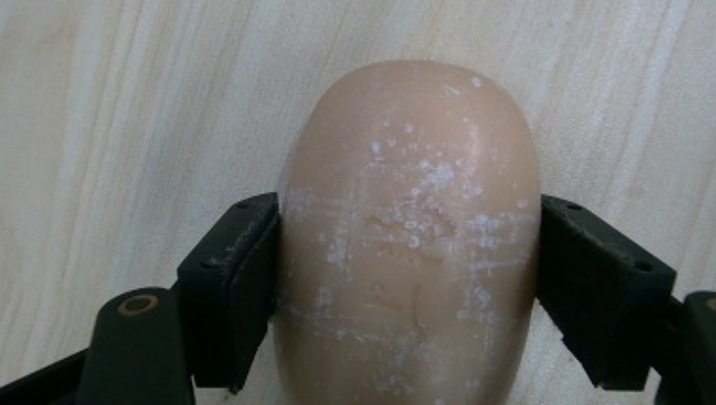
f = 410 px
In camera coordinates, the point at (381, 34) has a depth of 109 mm.
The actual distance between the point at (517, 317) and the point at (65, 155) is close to 127 mm.
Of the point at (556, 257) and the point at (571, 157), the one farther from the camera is the point at (571, 157).
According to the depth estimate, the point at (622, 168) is 104 mm from the camera.
